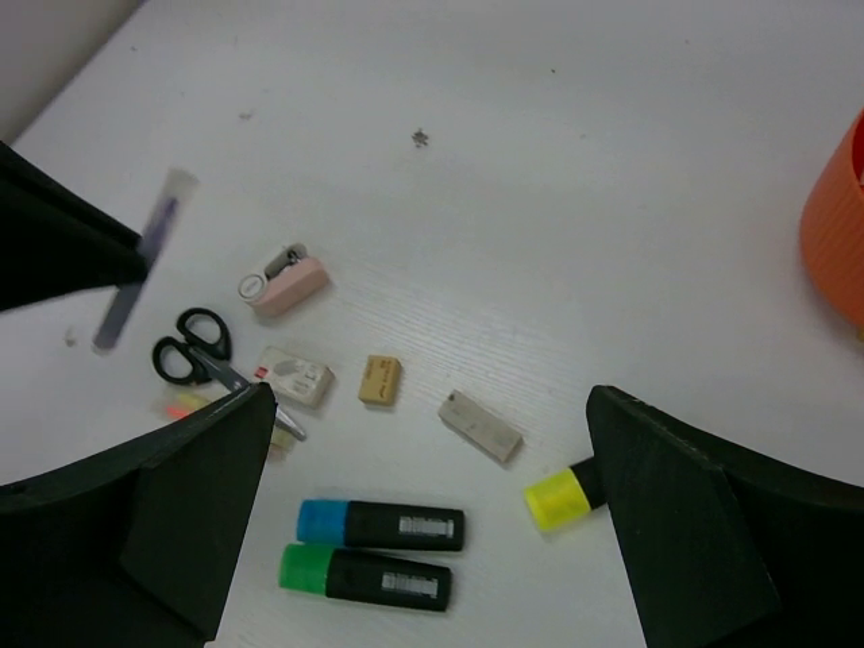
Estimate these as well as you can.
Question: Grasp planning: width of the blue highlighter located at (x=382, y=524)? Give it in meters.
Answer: 0.026m

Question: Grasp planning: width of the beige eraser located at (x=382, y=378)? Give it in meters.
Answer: 0.026m

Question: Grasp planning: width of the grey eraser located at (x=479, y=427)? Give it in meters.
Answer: 0.024m

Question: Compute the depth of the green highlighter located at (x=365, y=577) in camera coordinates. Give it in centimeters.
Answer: 31.1cm

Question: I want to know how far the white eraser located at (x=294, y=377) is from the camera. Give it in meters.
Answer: 0.378m

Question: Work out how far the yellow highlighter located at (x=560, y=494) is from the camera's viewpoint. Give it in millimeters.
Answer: 305mm

